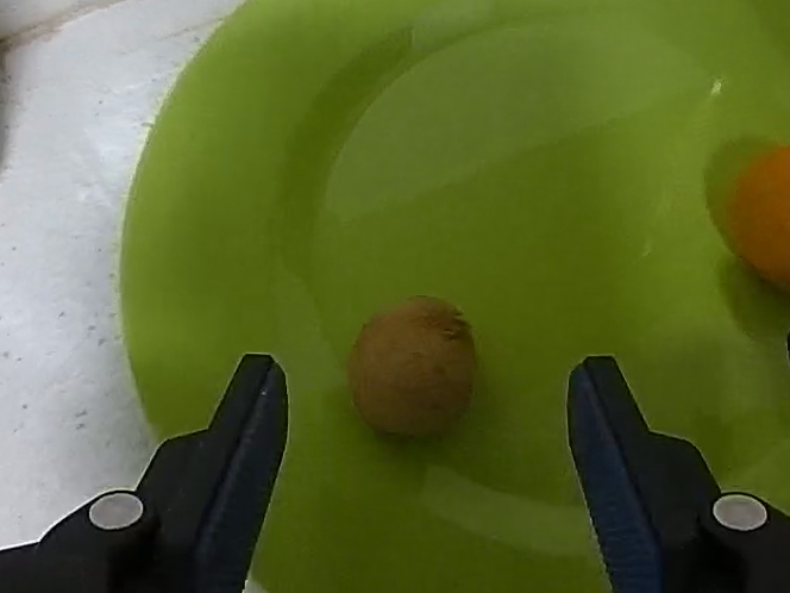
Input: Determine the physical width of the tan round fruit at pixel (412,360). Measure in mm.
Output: 24 millimetres.
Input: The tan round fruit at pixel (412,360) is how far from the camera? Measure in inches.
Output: 5.3 inches.
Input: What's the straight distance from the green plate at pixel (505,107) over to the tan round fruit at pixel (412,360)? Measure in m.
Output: 0.083 metres.
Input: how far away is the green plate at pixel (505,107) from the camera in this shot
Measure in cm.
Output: 19.3 centimetres.
